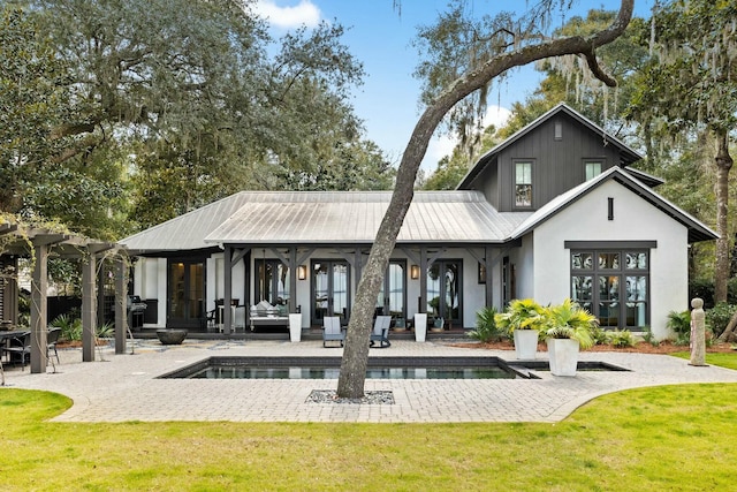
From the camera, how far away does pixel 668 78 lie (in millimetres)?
10938

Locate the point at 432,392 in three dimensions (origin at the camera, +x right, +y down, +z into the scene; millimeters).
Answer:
(973, 2226, 9352)

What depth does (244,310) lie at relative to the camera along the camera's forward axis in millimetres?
18344

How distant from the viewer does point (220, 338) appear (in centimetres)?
1709

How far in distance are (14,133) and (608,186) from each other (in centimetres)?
1476

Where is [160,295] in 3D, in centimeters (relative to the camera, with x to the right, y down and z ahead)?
(-667, 159, 1970)

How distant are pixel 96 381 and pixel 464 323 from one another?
11.6 meters

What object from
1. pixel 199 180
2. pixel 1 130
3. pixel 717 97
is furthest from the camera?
pixel 199 180

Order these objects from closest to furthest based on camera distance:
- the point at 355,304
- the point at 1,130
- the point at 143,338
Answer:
the point at 355,304 → the point at 1,130 → the point at 143,338

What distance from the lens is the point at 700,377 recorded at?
10.6 meters

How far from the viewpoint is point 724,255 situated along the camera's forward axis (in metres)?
17.9

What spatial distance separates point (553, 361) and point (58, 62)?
13.5m

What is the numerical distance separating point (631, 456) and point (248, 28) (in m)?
16.7

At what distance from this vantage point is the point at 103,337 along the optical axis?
56.7 feet

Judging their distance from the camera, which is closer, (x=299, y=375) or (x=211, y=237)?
(x=299, y=375)

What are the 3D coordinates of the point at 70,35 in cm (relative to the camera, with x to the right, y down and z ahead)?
(-747, -529, 1541)

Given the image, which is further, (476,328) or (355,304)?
(476,328)

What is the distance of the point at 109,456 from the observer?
584cm

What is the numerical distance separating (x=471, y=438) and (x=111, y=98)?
46.8ft

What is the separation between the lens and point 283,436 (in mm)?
6664

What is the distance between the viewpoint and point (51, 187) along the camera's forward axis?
614 inches

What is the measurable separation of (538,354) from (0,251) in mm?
10796

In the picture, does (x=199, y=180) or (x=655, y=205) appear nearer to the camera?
(x=655, y=205)
